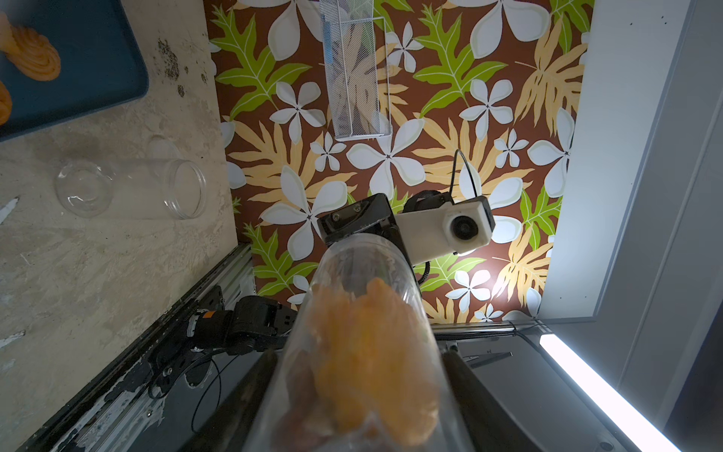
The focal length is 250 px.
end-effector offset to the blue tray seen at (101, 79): Left: 309 mm / up: 96 mm / forward: 281 mm.
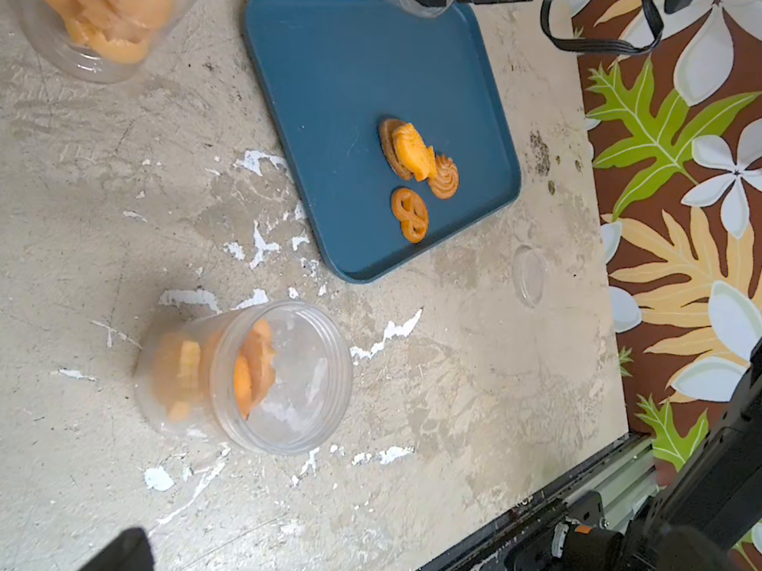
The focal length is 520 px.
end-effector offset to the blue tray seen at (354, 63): Left: 47 mm / up: 37 mm / forward: 409 mm.
